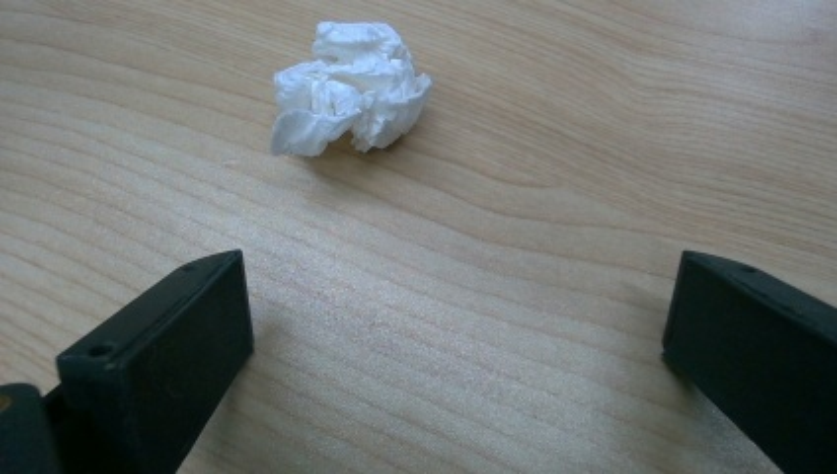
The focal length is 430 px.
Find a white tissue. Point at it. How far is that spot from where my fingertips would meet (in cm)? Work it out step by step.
Where the fingertips would meet: at (451, 261), depth ≈ 11.2 cm
White tissue: at (358, 91), depth ≈ 10.1 cm
Forward = object depth − fingertip depth = 10.1 − 11.2 = -1.1 cm
Right of the fingertips ≈ -2.3 cm
Down from the fingertips ≈ -4.1 cm
Distance = √(forward² + right² + down²) = √((-1.1)² + (-2.3)² + (-4.1)²) = 4.8 cm
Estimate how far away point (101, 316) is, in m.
0.10
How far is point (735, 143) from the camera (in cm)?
12.1
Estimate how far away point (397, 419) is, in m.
0.09
